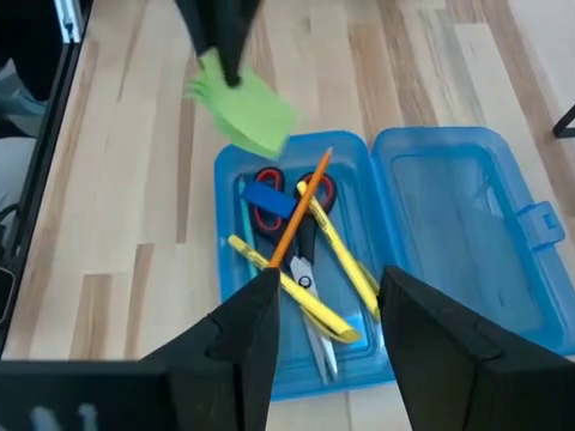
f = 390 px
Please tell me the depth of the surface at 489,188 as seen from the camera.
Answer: Approximately 36.9 centimetres.
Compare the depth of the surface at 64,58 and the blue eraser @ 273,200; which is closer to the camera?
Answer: The blue eraser @ 273,200.
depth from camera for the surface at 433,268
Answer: Approximately 33.7 centimetres.
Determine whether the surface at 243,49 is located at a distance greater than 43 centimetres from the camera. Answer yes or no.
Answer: No.
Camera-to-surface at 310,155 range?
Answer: Approximately 38.0 centimetres.
